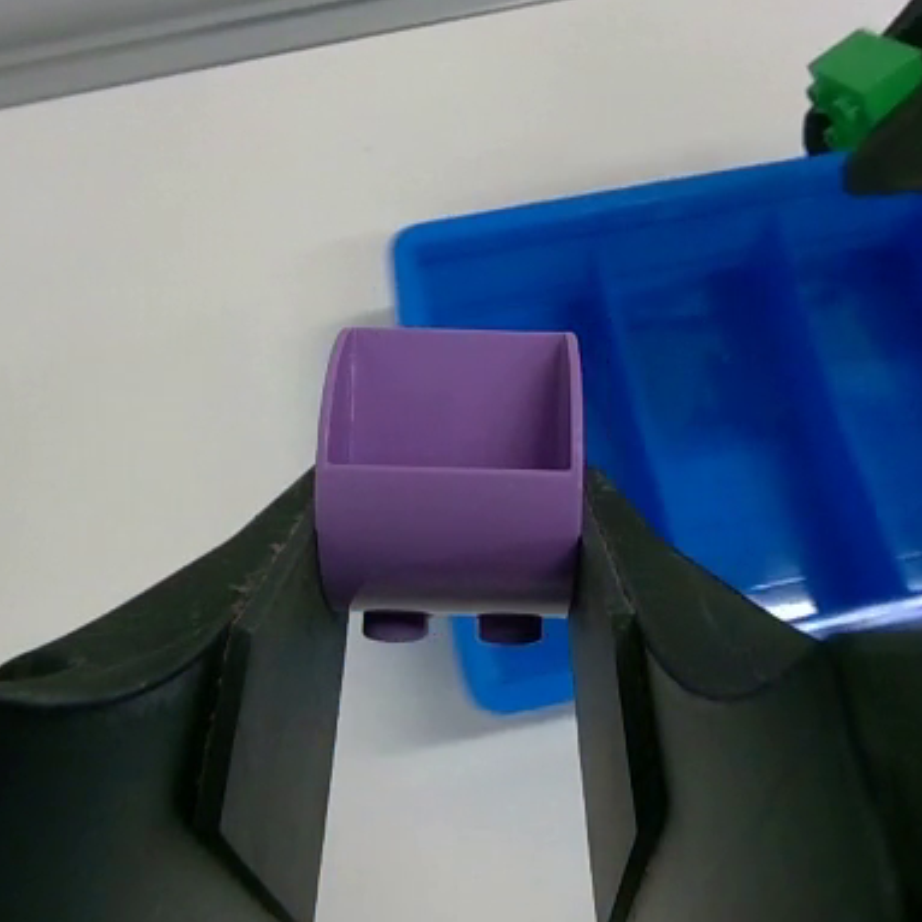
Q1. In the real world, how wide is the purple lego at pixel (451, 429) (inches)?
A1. Just about 1.3 in.

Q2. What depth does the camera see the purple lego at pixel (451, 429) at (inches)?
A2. Around 4.9 in.

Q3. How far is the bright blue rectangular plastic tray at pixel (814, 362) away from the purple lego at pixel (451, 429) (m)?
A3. The distance is about 0.331 m.

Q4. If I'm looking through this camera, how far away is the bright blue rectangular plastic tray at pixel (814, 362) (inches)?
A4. Approximately 16.6 in.

